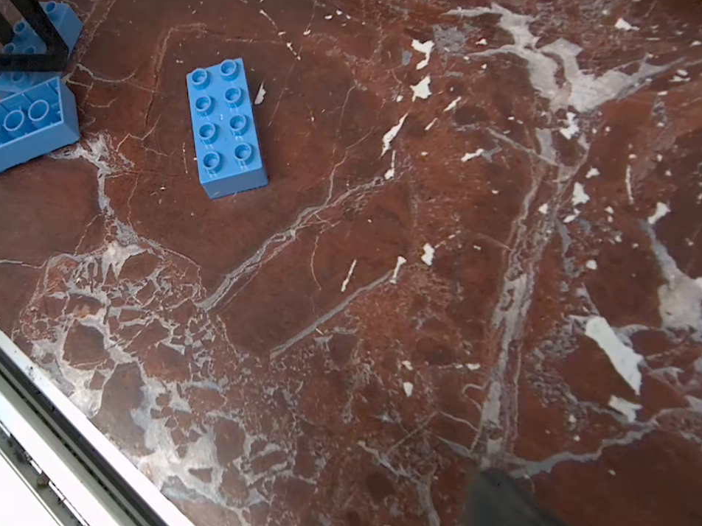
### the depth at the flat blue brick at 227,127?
Along the camera's viewing axis, the flat blue brick at 227,127 is 9.4 inches out.

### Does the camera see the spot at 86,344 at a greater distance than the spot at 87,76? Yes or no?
no

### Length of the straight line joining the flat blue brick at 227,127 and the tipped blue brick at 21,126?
The 3D distance between the flat blue brick at 227,127 and the tipped blue brick at 21,126 comes to 4.8 inches.

